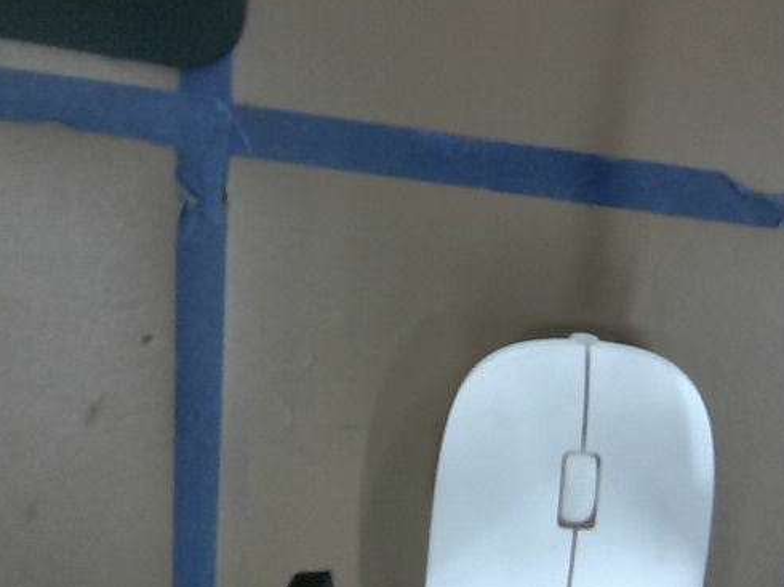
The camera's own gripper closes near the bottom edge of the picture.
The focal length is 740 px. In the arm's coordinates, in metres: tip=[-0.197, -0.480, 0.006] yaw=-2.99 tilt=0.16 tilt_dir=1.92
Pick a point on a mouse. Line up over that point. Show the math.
Mouse: pixel (573, 487)
Where the gripper would land: (555, 582)
Offset right in the picture ≈ 0.003 m
Offset up in the picture ≈ 0.026 m
Picture right, in the arm's axes = (cos(yaw), sin(yaw)) = (cos(-2.99), sin(-2.99)) = (-0.989, -0.151)
Picture up, in the arm's axes = (-sin(yaw), cos(yaw)) = (0.151, -0.989)
Move = offset right · picture right + offset up · picture up = 0.003 · (-0.989, -0.151) + 0.026 · (0.151, -0.989) = (0.001, -0.026) m
New position = tip + move = (-0.197, -0.480) + (0.001, -0.026) = (-0.196, -0.506) m
Length of the move = √(0.001² + (-0.026)²) = 0.026 m
Already lined up (within 0.02 m)? 0.026 ≥ 0.02, so no
